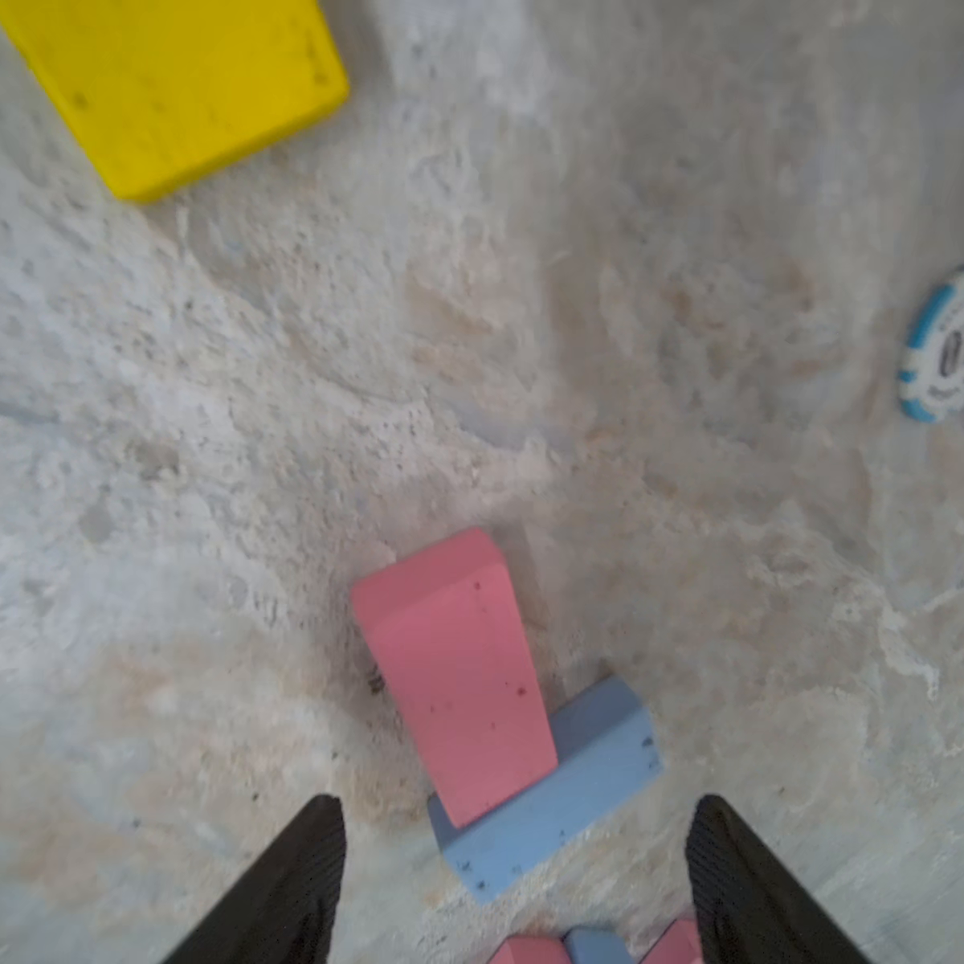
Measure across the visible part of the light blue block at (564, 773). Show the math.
Real span ~ 5.9 cm
Edge pixels: (445, 861), (649, 712)
Apparent span = sqrt((649 - 445)**2 + (861 - 712)**2) = 253 px
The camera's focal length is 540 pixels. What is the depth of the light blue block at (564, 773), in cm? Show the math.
Distance = focal length * real span / apparent span = 540 * 5.9 / 253 = 12.6 cm
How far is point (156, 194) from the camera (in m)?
0.068
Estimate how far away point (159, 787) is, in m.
0.106
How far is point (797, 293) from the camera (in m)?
0.124
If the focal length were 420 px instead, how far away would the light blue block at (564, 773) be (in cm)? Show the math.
Distance = focal length * real span / apparent span = 420 * 5.9 / 253 = 9.8 cm
